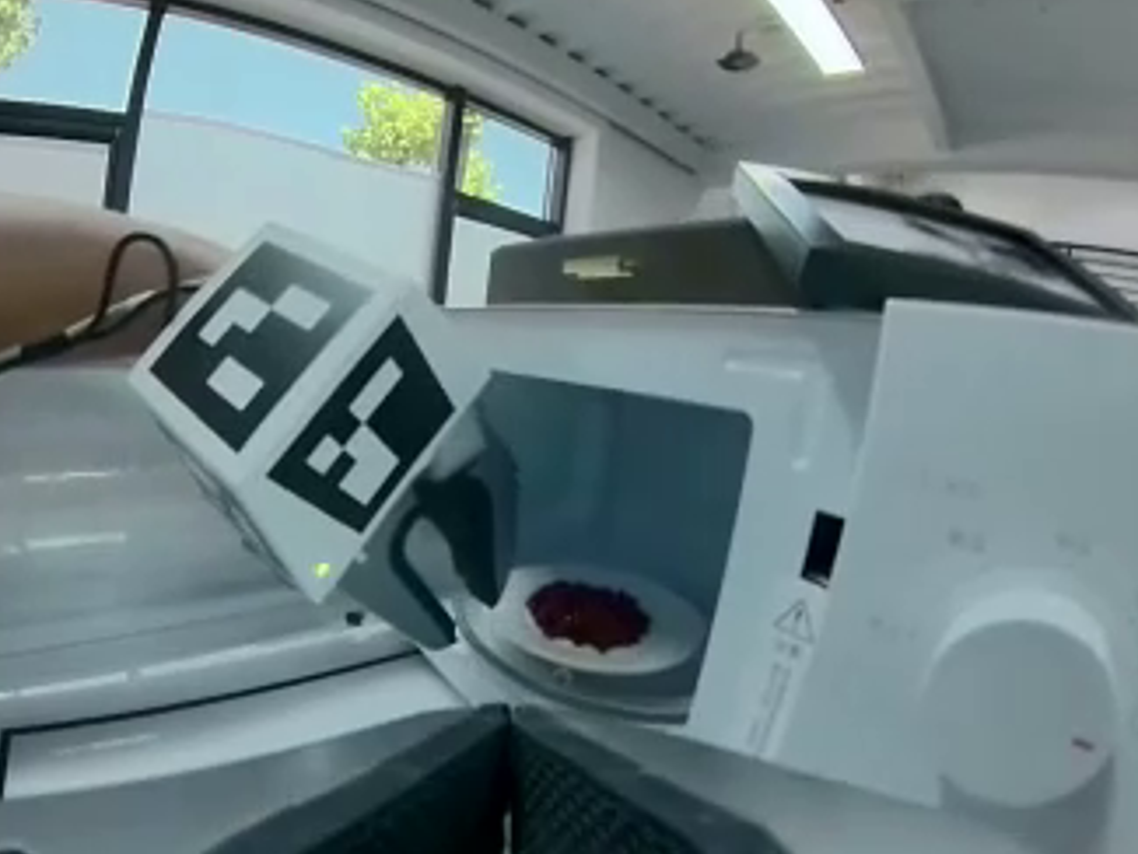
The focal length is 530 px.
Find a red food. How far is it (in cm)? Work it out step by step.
Pixel: (586, 614)
Edges: (529, 606), (650, 628)
Span in pixels = √((650 - 529)² + (628 - 606)²) = 123 px
Real span ≈ 8.4 cm
Distance = focal length · real span / span in pixels = 530 · 8.4 / 123 = 36.2 cm
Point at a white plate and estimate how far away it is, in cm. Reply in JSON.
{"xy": [670, 642], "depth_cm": 32.4}
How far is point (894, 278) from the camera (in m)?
0.119
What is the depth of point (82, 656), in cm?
27.0
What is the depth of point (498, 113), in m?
2.765
